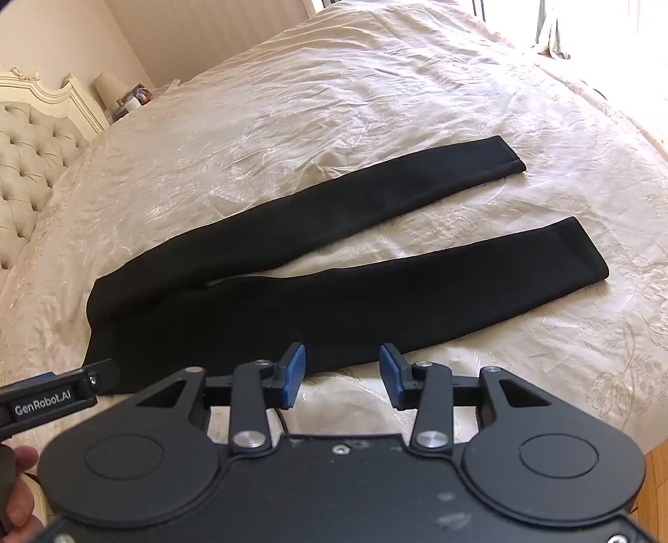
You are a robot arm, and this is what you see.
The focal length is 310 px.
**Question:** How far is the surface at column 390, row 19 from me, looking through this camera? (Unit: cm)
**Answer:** I'd say 85.5 centimeters.

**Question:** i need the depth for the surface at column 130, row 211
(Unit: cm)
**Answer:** Approximately 64.9 centimeters.

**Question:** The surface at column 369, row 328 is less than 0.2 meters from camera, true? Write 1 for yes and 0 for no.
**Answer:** 0

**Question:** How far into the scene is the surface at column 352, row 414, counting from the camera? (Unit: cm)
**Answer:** Around 26.9 centimeters.

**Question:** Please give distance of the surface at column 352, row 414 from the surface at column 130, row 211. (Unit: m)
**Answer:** The distance is about 0.732 meters.

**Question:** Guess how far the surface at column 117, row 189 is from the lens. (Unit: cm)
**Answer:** Roughly 77.6 centimeters from the viewpoint.

